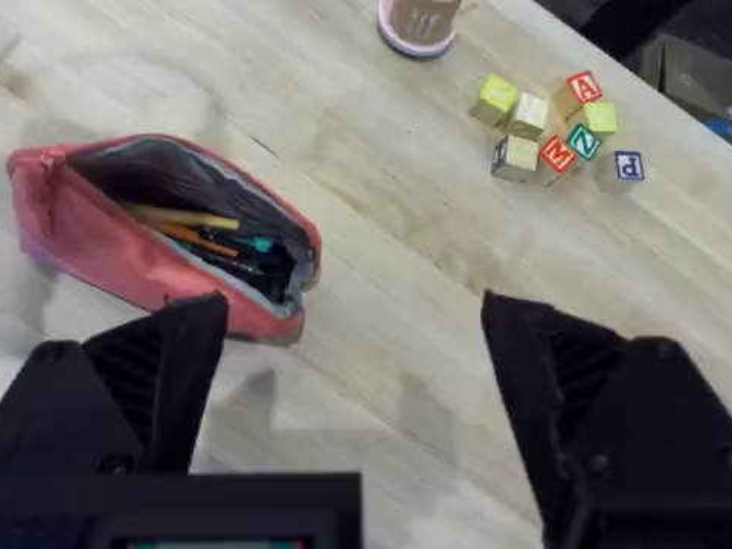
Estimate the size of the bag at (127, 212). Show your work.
Physical size ~ 22.6 cm
Endpoints: (8, 173), (319, 275)
Size in pixels = sqrt((319 - 8)**2 + (275 - 173)**2) = 327 px
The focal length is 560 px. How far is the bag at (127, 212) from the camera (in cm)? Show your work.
Distance = focal length * physical size / size in pixels = 560 * 22.6 / 327 = 38.7 cm
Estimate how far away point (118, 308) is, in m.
0.43
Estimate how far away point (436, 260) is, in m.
0.50
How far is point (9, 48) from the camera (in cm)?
46.4
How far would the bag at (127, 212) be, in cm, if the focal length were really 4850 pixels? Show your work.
Distance = focal length * physical size / size in pixels = 4850 * 22.6 / 327 = 335.2 cm
